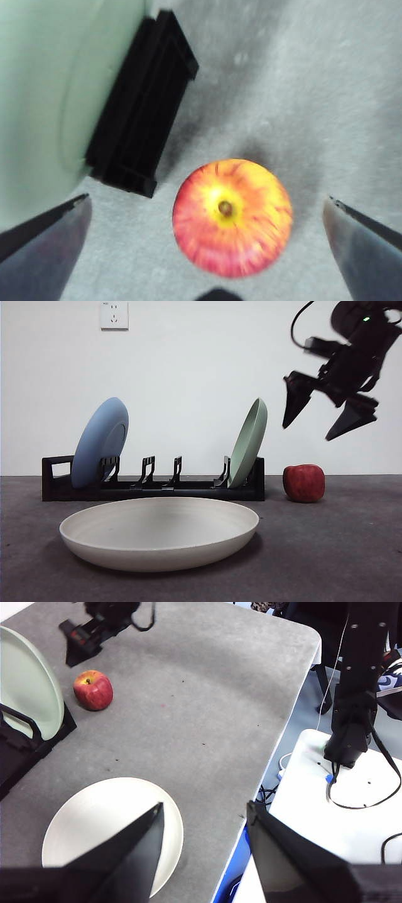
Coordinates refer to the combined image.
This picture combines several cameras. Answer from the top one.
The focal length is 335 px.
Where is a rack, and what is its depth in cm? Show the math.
Position in the image: (143, 106)
Opposite edges: (114, 187), (175, 17)
Span in the image = sqrt((175 - 114)**2 + (187 - 17)**2) = 181 px
Actual span ~ 11.9 cm
Distance from the camera = focal length * actual span / span in the image = 335 * 11.9 / 181 = 22.0 cm
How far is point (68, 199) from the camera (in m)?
0.277
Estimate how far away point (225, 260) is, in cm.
18.3
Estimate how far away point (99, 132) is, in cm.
20.0
